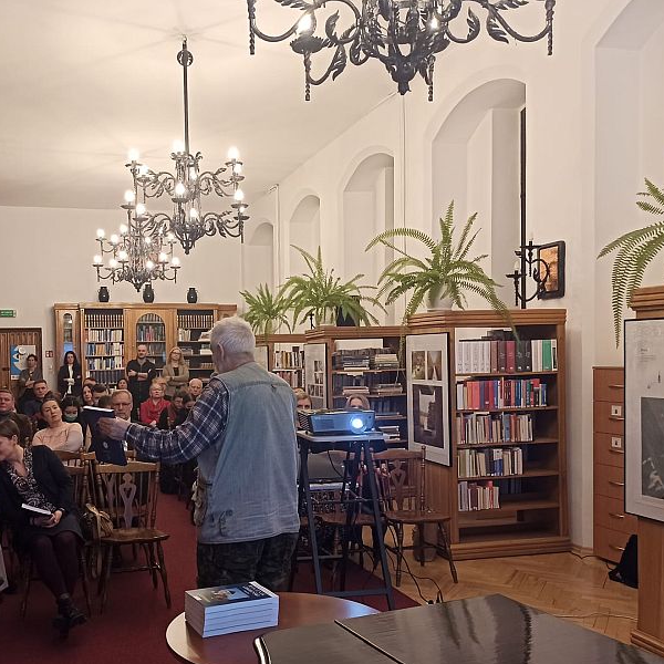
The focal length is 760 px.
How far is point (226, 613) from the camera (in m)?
2.637
